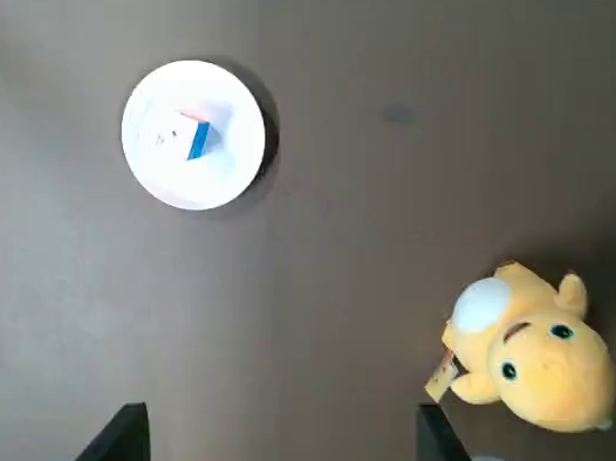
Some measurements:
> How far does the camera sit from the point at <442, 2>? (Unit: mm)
551 mm
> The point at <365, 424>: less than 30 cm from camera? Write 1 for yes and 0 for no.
0
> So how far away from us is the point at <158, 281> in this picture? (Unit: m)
0.630 m
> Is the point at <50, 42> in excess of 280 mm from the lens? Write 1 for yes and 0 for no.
1
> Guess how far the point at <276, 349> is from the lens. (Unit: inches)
25.1 in
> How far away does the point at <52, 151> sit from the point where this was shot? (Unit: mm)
610 mm
